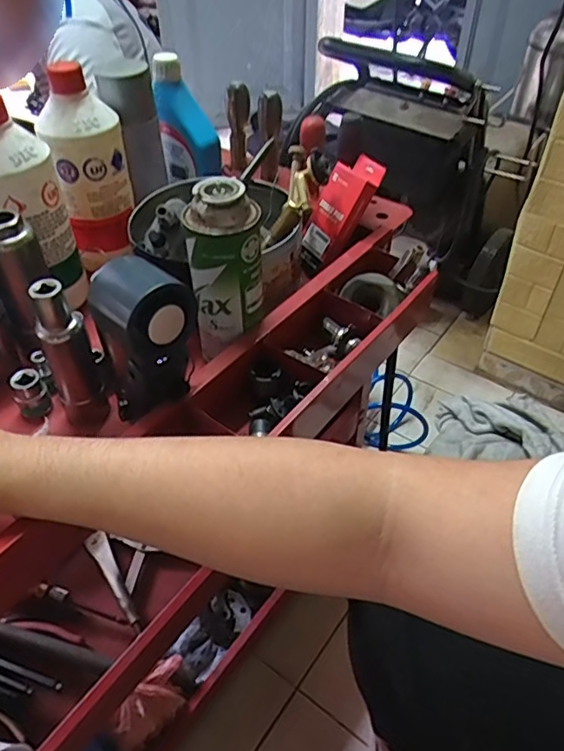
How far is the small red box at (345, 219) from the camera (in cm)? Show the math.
Endpoints: (367, 157), (305, 269)
Physical size: about 15.1 cm
Size in the image = sqrt((367 - 305)^2 + (269 - 157)^2) = 128 px
Focal length: about 560 px
Distance = focal length * physical size / size in the image = 560 * 15.1 / 128 = 66.1 cm
